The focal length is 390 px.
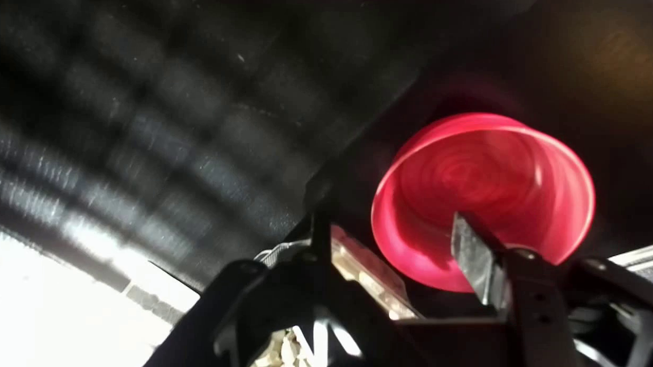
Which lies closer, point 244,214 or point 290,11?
point 290,11

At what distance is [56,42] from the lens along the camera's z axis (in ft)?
0.821

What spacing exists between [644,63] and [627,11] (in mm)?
31

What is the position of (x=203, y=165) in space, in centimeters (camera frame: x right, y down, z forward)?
(-8.9, -1.3, 28.1)

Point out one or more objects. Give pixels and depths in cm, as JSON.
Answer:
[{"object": "pink bowl", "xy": [475, 180], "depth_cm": 25.1}]

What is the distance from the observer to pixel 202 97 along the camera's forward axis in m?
0.257

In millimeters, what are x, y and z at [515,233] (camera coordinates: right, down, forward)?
(118, 31, 242)

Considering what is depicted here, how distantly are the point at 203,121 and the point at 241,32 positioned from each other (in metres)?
0.066

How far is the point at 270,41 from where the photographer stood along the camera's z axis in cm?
23.5

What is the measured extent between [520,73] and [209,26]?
186 millimetres

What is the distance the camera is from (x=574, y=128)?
0.238 metres

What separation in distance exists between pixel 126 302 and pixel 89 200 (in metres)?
0.110

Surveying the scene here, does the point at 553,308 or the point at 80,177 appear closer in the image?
the point at 553,308

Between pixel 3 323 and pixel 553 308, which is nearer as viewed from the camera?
pixel 553 308

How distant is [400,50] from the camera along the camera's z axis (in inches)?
9.01

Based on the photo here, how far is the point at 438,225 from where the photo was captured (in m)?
0.266

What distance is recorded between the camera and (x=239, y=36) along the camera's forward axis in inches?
9.27

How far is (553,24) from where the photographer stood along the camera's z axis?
21.3 centimetres
